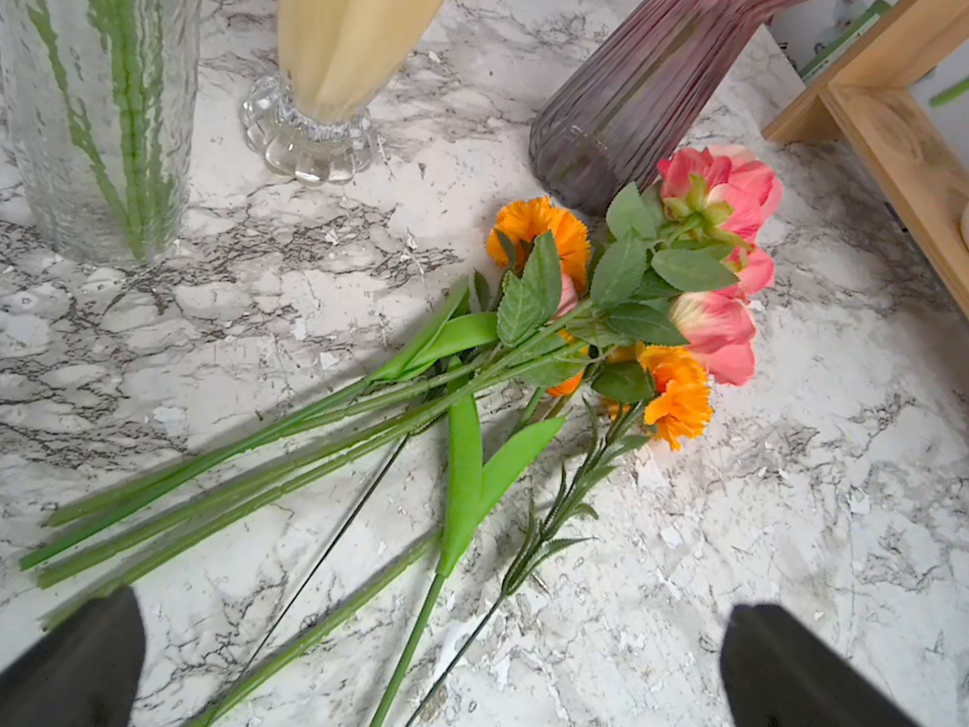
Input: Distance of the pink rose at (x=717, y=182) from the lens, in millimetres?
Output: 425 mm.
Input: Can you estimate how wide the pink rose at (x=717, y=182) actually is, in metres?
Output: 0.050 m.
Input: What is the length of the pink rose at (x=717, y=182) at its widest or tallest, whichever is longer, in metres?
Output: 0.083 m.
